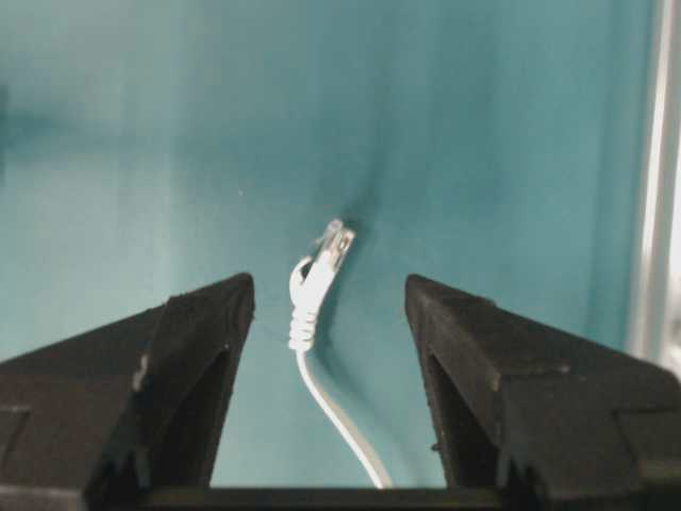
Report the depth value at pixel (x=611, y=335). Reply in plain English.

Pixel (x=611, y=335) sits about 20.3 cm away.

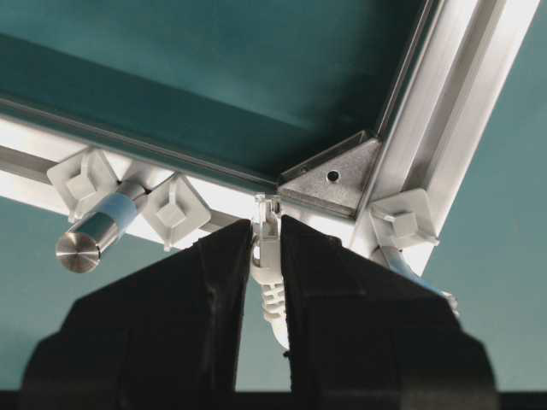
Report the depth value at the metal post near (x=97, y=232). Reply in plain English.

The metal post near (x=97, y=232) sits about 15.1 cm away.

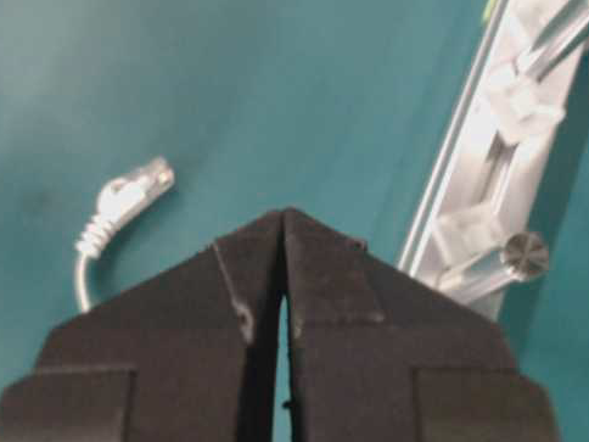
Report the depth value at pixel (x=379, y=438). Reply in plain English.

Pixel (x=379, y=438) sits about 7.2 cm away.

